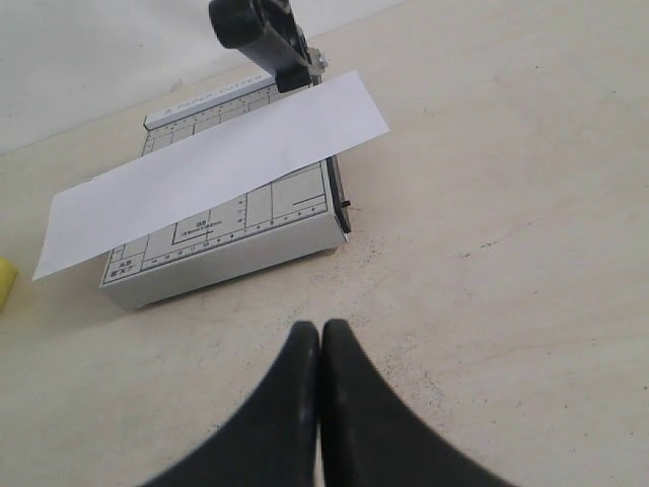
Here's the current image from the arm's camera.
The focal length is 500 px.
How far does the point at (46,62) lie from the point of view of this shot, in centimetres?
62.0 cm.
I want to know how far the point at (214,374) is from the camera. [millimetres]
323 mm.
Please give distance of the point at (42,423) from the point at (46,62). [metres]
0.457 m.
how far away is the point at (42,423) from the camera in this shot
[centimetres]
34.7 cm.
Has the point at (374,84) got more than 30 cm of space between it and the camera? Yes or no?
Yes.
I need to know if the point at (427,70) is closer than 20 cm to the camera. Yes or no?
No.
